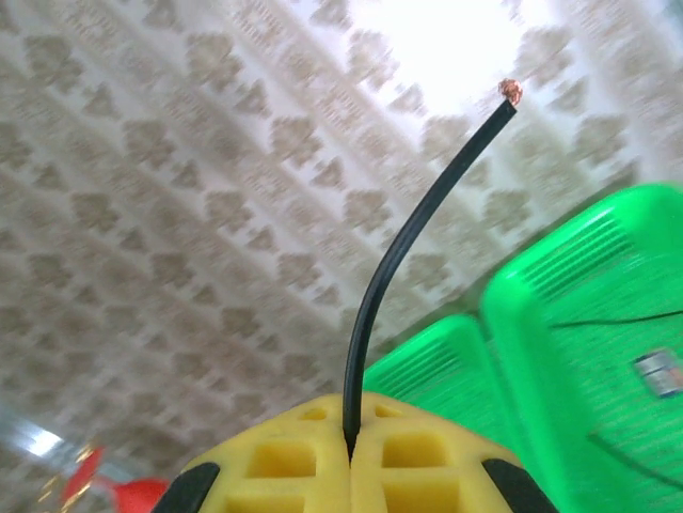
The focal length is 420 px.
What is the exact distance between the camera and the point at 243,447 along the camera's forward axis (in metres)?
0.07

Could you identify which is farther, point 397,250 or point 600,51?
point 600,51

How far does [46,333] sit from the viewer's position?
70.7 centimetres

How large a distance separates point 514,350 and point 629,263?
0.20 metres

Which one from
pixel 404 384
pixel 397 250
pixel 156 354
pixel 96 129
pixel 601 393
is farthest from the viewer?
pixel 156 354

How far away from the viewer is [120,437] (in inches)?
32.74

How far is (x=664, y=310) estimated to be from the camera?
47.9cm

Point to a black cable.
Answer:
(395,267)

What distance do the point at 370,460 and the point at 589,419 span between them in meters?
0.50

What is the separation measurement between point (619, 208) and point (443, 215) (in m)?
0.22

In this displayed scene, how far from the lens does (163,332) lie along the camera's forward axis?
0.70m

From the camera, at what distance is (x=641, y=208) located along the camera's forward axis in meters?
0.51

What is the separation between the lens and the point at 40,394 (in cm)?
77.7

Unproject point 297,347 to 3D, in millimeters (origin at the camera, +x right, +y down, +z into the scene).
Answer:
(-80, 155, 706)

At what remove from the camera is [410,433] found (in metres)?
0.07

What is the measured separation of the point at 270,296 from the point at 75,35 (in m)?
0.42

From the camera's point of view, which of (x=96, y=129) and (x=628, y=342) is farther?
(x=96, y=129)

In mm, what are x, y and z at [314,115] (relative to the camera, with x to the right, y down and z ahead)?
(-38, -176, 524)
